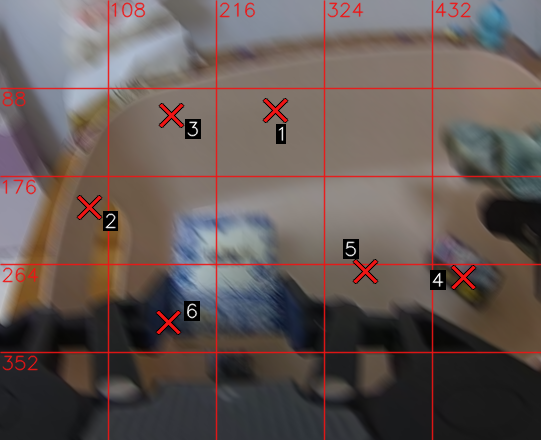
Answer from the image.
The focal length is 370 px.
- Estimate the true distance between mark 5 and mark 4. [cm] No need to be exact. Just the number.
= 7
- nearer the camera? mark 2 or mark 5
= mark 2
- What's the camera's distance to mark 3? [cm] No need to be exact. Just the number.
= 23
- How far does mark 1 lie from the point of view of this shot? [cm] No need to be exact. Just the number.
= 24
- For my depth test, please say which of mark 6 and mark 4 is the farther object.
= mark 4
